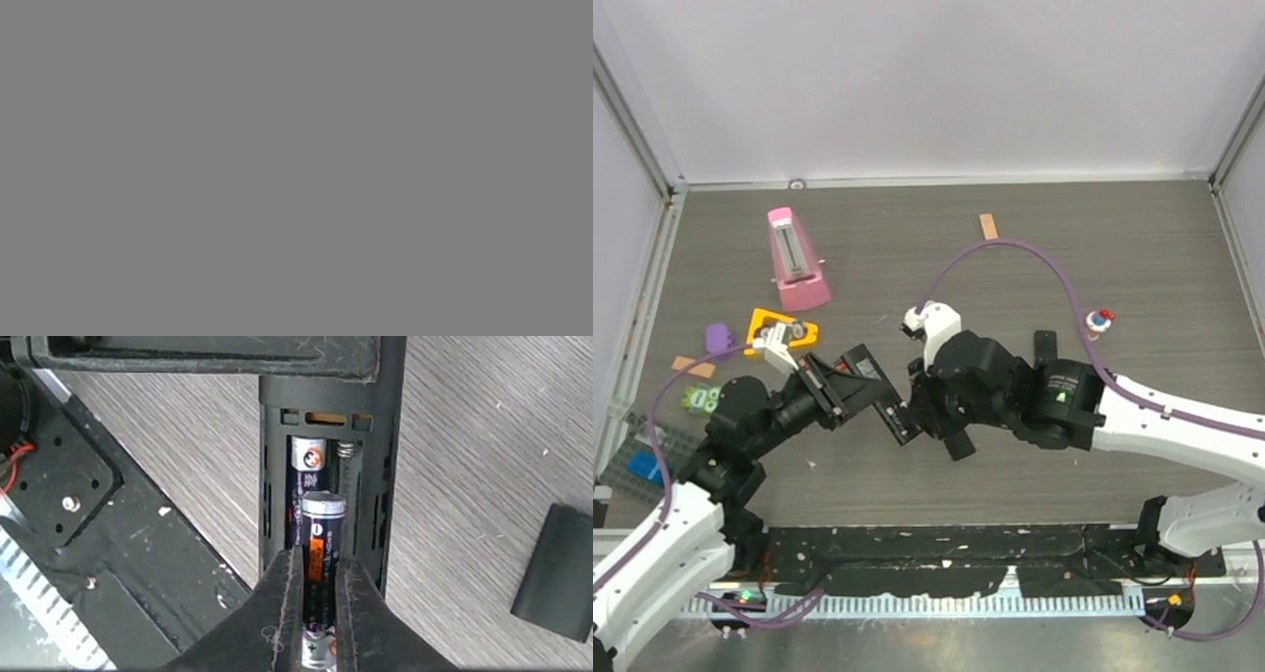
| measured distance the loose battery cover seen at (569, 571) to the surface at (477, 390) | 10.6 cm |
| the loose battery cover seen at (569, 571) depth from viewpoint | 30.2 cm |
| the surface at (243, 488) range from camera | 37.0 cm |
| camera-to-surface at (529, 390) distance | 31.2 cm |
| the surface at (435, 583) to the surface at (529, 390) dist | 11.5 cm |
| closer one (the surface at (477, 390), the surface at (332, 506)) | The surface at (332, 506) |
| the surface at (586, 523) depth from viewpoint | 30.0 cm |
